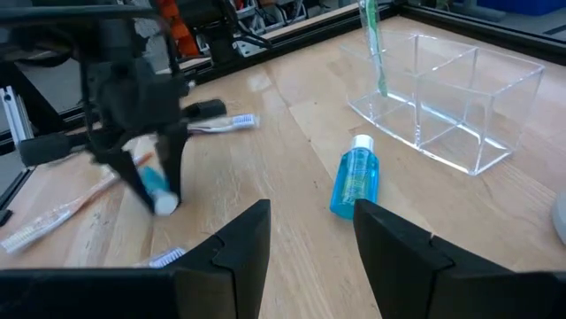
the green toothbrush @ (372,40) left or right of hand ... right
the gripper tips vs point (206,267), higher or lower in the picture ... higher
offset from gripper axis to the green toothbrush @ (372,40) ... 9.2 centimetres to the right, then 7.1 centimetres up
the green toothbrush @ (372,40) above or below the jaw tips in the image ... above
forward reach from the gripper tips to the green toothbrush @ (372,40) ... 26.4 centimetres
